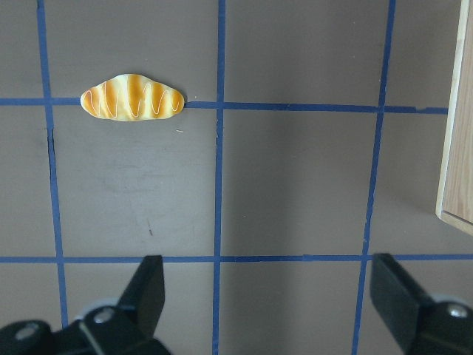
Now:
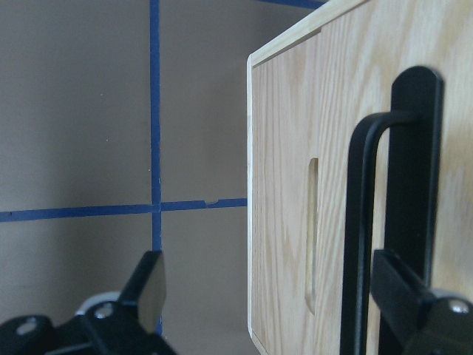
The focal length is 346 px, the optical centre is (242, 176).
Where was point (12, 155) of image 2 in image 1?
[295, 65]
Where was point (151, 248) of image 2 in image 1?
[373, 140]
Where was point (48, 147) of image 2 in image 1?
[316, 60]
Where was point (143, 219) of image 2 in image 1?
[371, 117]
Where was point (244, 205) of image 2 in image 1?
[445, 113]
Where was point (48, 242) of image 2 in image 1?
[309, 127]
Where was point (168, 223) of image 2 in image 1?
[388, 122]
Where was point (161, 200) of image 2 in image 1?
[385, 104]
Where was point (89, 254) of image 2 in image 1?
[333, 138]
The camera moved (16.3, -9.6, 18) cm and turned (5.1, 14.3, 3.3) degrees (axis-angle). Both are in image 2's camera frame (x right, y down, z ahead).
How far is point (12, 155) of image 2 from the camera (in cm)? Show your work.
In image 1: (295, 65)
Lens distortion: small
Corrected for the turn = (295, 65) rotated by (-5.1, -14.3, -3.3) degrees = (202, 98)
Parallax in x = 202 - 12 = 190 px
Pixels from centre = 202 - 242 = -40 px
Depth = (focal length * move right - pixels from centre * move ahead) / parallax = (346 * 16.3 - (-40) * 18) / 190 = (5639.8 - (-720)) / 190 = 6359.8 / 190 = 33.5 cm
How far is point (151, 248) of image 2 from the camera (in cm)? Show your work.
In image 1: (373, 140)
Lens distortion: small
Corrected for the turn = (373, 140) rotated by (-5.1, -14.3, -3.3) degrees = (279, 168)
Parallax in x = 279 - 151 = 128 px
Pixels from centre = 279 - 242 = 37 px
Depth = (focal length * move right - pixels from centre * move ahead) / parallax = (346 * 16.3 - 37 * 18) / 128 = (5639.8 - 666) / 128 = 4973.8 / 128 = 38.9 cm
